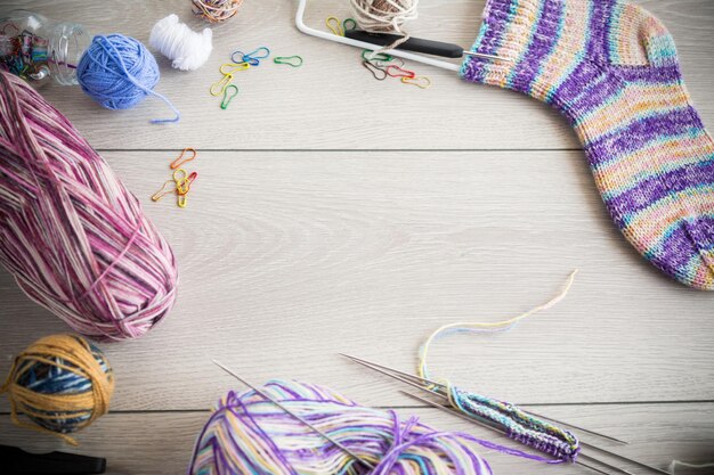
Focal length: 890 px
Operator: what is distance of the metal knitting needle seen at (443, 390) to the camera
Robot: approx. 591 mm
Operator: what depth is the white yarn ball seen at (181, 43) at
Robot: approx. 633 mm
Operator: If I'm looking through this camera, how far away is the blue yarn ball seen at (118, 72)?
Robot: approx. 607 mm
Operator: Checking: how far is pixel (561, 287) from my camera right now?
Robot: approx. 620 mm
